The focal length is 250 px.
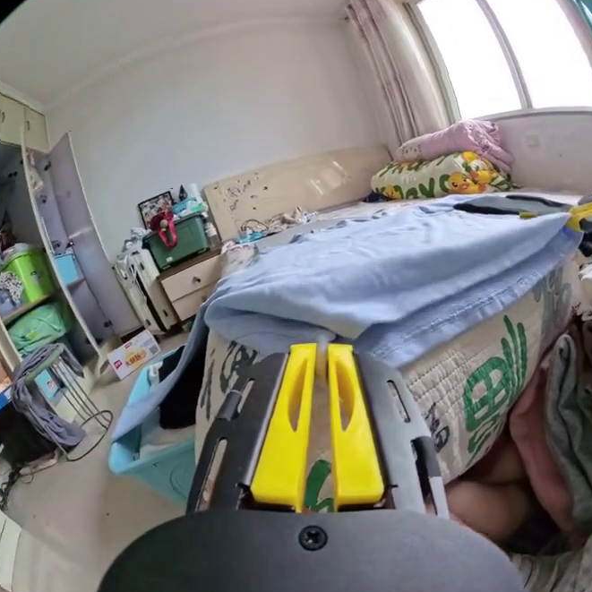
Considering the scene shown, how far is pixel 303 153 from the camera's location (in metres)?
3.118

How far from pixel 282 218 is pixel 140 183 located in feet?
6.182

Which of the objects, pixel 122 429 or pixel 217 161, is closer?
pixel 122 429

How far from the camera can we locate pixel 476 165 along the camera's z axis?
163.8cm

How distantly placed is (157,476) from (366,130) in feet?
13.813

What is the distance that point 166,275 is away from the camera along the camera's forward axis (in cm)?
242.4

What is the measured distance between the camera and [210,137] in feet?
9.114

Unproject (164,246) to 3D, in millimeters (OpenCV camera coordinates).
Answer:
(-1439, -575, 2570)

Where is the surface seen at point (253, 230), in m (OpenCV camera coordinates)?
(-0.440, -0.686, 2.600)

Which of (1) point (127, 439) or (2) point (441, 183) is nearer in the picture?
(1) point (127, 439)

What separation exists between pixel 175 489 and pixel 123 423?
0.921 ft

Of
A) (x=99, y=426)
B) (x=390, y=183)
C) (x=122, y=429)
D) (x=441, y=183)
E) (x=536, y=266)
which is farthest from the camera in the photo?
(x=390, y=183)

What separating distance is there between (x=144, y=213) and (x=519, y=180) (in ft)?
13.472

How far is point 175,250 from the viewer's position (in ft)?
8.579

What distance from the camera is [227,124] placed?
2.791m

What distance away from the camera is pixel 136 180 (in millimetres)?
2650

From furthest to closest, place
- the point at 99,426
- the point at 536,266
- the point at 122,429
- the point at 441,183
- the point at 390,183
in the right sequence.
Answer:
the point at 390,183 > the point at 441,183 > the point at 99,426 > the point at 122,429 > the point at 536,266

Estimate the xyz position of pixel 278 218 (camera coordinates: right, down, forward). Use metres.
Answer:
(-0.194, -0.824, 2.623)

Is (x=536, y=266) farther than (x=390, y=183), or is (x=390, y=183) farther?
(x=390, y=183)

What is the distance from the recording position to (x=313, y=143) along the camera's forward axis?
311.3cm

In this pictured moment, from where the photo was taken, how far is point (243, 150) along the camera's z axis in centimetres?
293.4

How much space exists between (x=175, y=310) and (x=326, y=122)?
306.6cm

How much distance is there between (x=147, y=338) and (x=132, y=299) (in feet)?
1.638
